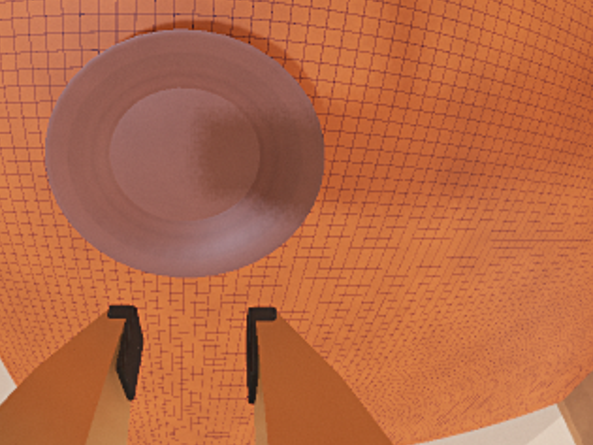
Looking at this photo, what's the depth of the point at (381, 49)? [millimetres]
191 millimetres

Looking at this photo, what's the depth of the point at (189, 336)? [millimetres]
298 millimetres

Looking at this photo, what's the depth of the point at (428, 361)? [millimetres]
392 millimetres

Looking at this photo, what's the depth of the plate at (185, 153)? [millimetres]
201 millimetres

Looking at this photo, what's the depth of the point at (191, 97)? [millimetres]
184 millimetres

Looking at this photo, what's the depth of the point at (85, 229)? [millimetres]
200 millimetres

